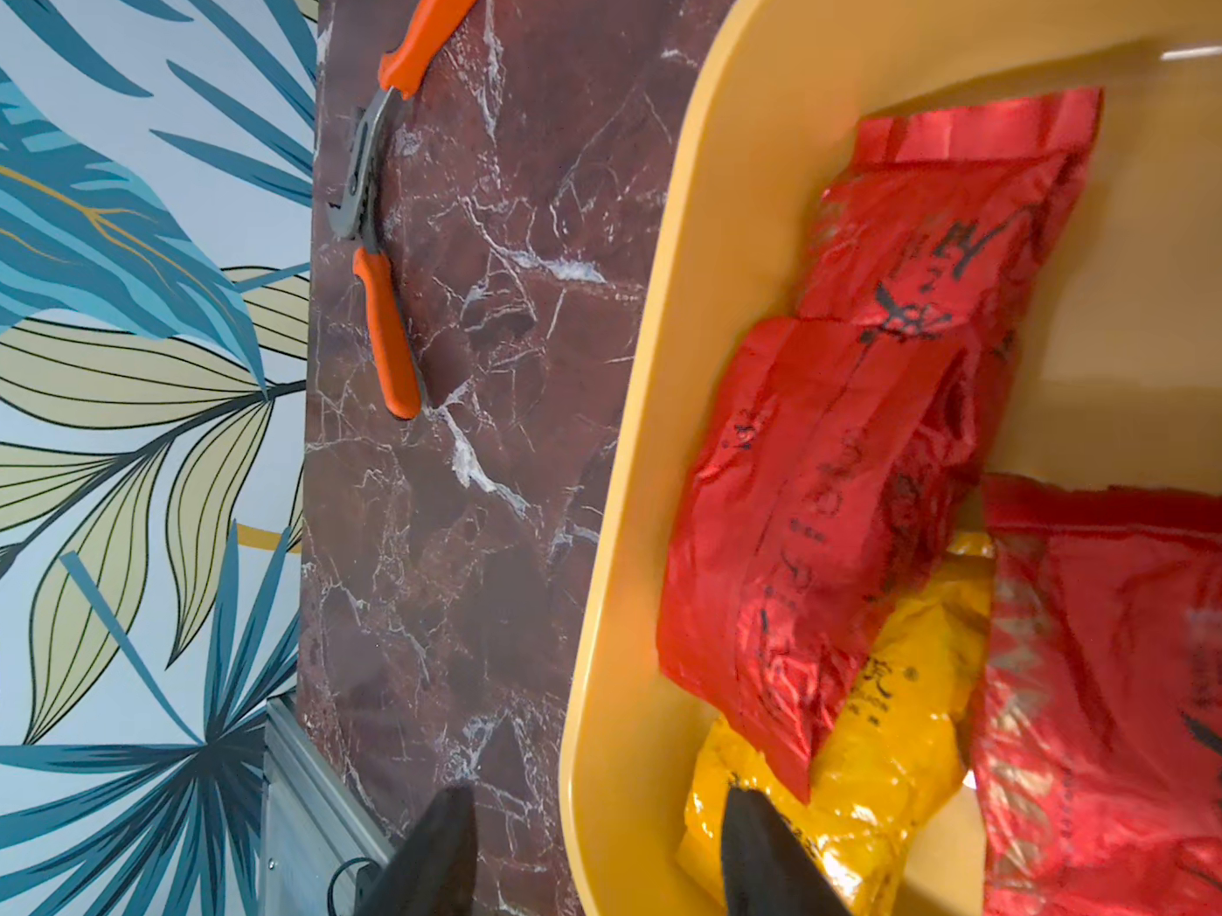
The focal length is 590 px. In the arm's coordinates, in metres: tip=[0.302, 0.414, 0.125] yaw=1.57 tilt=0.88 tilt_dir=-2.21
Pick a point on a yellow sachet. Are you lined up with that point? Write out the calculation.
Yellow sachet: pixel (888, 748)
Going straight down, the gripper lands at: (771, 722)
Offset right in the picture ≈ 0.019 m
Offset up in the picture ≈ -0.005 m
Picture right, in the arm's axes = (cos(yaw), sin(yaw)) = (cos(1.57), sin(1.57)) = (0.001, 1.000)
Picture up, in the arm's axes = (-sin(yaw), cos(yaw)) = (-1.000, 0.001)
Move = offset right × picture right + offset up × picture up = 0.019 × (0.001, 1.000) + (-0.005) × (-1.000, 0.001) = (0.005, 0.019) m
Goal = tip + move = (0.302, 0.414) + (0.005, 0.019) = (0.307, 0.433) m
Length of the move = √(0.005² + 0.019²) = 0.01965 m
Lined up (within 0.02 m)? 0.01965 < 0.02, so yes
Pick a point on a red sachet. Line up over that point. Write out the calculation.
Red sachet: pixel (813, 512)
Going straight down, the gripper lands at: (771, 722)
Offset right in the picture ≈ 0.012 m
Offset up in the picture ≈ 0.045 m
Picture right, in the arm's axes = (cos(yaw), sin(yaw)) = (cos(1.57), sin(1.57)) = (0.001, 1.000)
Picture up, in the arm's axes = (-sin(yaw), cos(yaw)) = (-1.000, 0.001)
Move = offset right × picture right + offset up × picture up = 0.012 × (0.001, 1.000) + 0.045 × (-1.000, 0.001) = (-0.045, 0.012) m
Goal = tip + move = (0.302, 0.414) + (-0.045, 0.012) = (0.257, 0.426) m
Length of the move = √((-0.045)² + 0.012²) = 0.047 m
Lined up before moving (within 0.02 m)? 0.047 ≥ 0.02, so no
